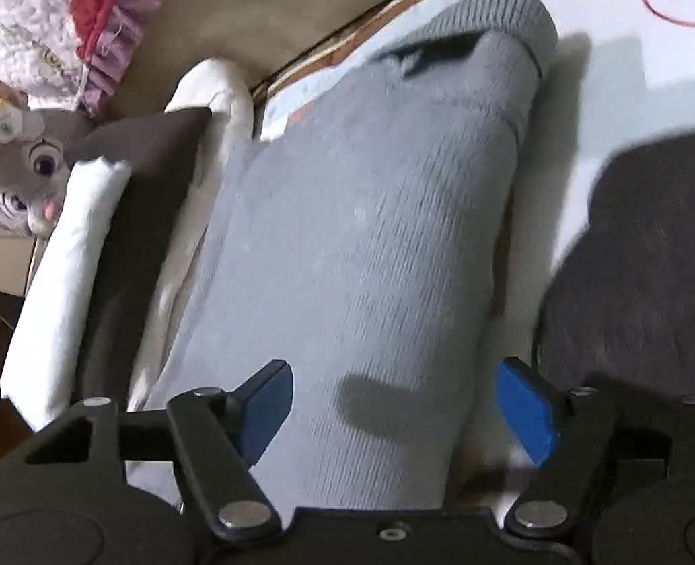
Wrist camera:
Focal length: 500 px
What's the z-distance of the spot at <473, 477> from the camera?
~208 millimeters

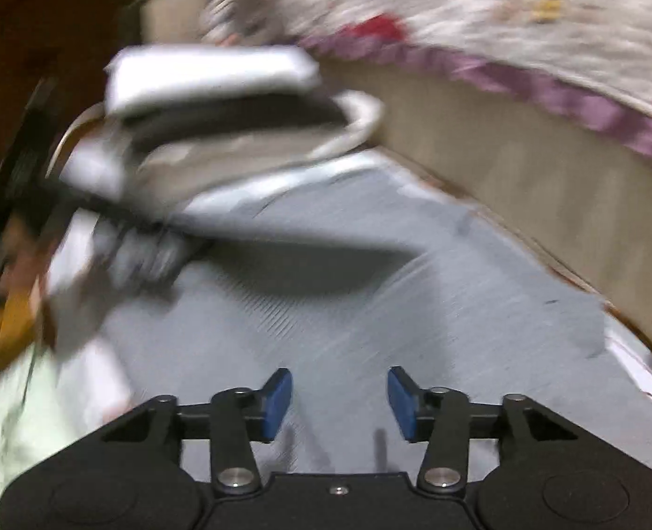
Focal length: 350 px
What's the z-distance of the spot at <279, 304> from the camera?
~281 millimeters

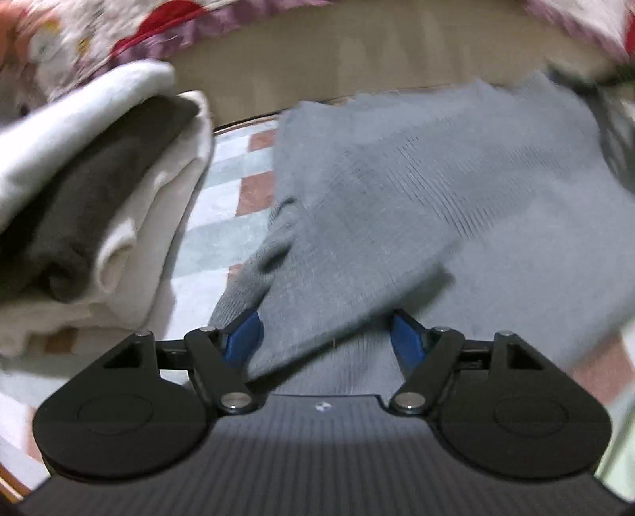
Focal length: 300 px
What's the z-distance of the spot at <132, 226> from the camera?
~174 millimeters

